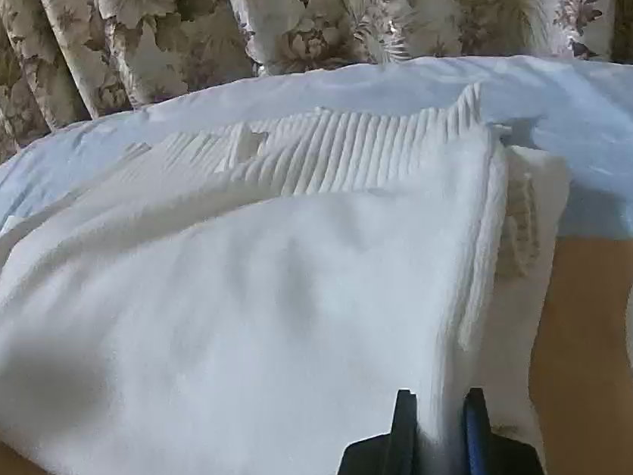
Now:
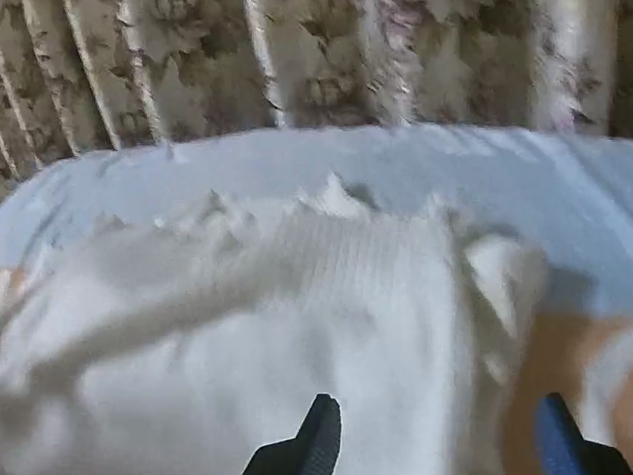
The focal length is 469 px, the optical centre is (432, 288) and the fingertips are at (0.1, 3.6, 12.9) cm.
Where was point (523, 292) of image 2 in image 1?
[546, 206]
